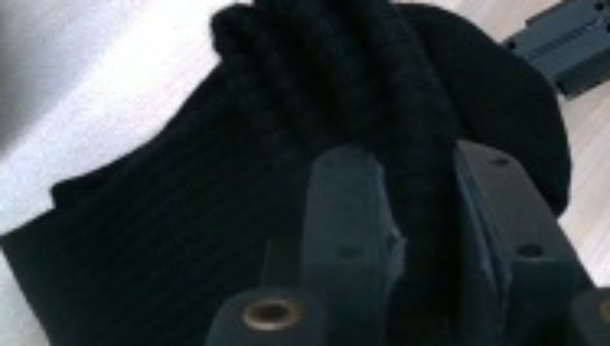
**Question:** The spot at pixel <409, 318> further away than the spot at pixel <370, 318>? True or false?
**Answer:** true

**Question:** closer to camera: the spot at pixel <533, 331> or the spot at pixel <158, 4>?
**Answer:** the spot at pixel <533, 331>

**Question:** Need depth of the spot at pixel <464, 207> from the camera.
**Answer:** about 0.092 metres

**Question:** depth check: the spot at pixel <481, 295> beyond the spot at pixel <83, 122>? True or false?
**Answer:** false

